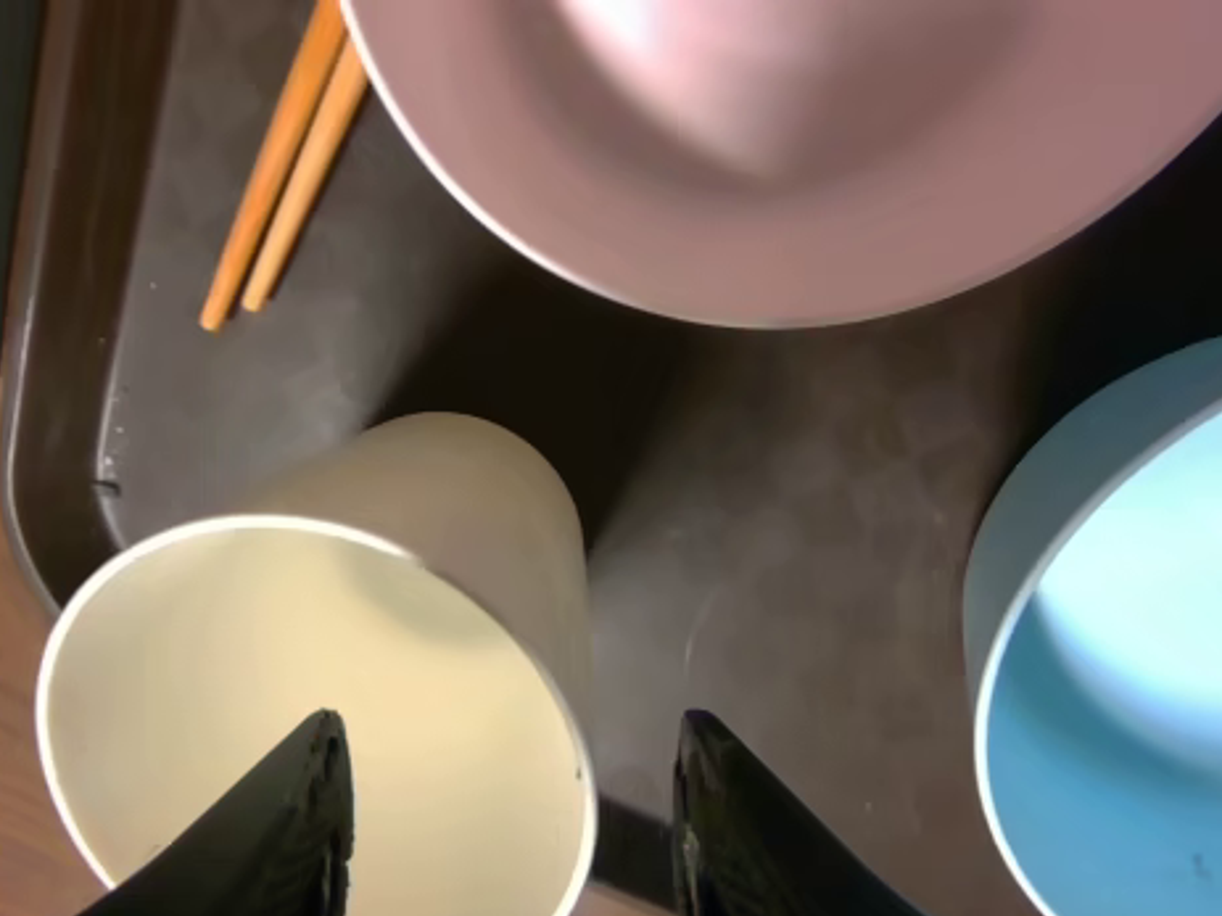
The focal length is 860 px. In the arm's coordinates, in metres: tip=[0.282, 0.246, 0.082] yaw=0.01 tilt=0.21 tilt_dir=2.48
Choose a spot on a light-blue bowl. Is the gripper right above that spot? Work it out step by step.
Light-blue bowl: at (1157, 608)
Where the gripper would land: (555, 581)
Gap right in the image ≈ 0.113 m
Gap up in the image ≈ -0.012 m
Image right, in the arm's axes = (cos(yaw), sin(yaw)) = (cos(0.01), sin(0.01)) = (1.000, 0.010)
Image up, in the arm's axes = (-sin(yaw), cos(yaw)) = (-0.010, 1.000)
Move = gap right · image right + gap up · image up = 0.113 · (1.000, 0.010) + (-0.012) · (-0.010, 1.000) = (0.113, -0.011) m
Goal = tip + move = (0.282, 0.246) + (0.113, -0.011) = (0.395, 0.235) m
Distance to move = √(0.113² + (-0.011)²) = 0.114 m
Lined up (within 0.02 m)? 0.114 ≥ 0.02, so no
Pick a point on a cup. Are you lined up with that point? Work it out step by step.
Cup: at (378, 597)
Where the gripper would land: (555, 581)
Gap right in the image ≈ -0.039 m
Gap up in the image ≈ -0.017 m
Image right, in the arm's axes = (cos(yaw), sin(yaw)) = (cos(0.01), sin(0.01)) = (1.000, 0.010)
Image up, in the arm's axes = (-sin(yaw), cos(yaw)) = (-0.010, 1.000)
Move = gap right · image right + gap up · image up = -0.039 · (1.000, 0.010) + (-0.017) · (-0.010, 1.000) = (-0.039, -0.017) m
Goal = tip + move = (0.282, 0.246) + (-0.039, -0.017) = (0.243, 0.229) m
Distance to move = √((-0.039)² + (-0.017)²) = 0.043 m
Lined up (within 0.02 m)? 0.043 ≥ 0.02, so no
